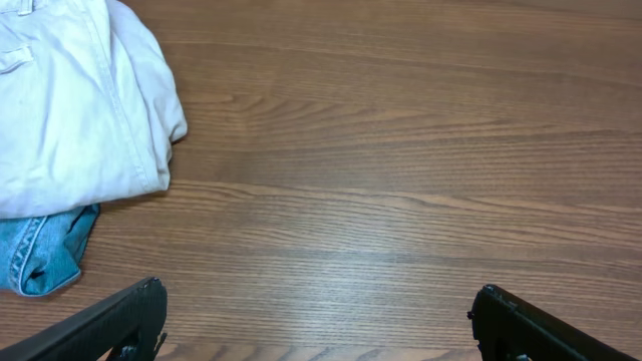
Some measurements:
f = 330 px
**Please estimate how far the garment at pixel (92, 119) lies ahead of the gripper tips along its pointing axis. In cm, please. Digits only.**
22.4

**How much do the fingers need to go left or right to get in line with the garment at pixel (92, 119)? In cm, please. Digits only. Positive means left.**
21.3

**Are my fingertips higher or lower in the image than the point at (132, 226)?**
lower

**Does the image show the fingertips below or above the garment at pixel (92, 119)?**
below

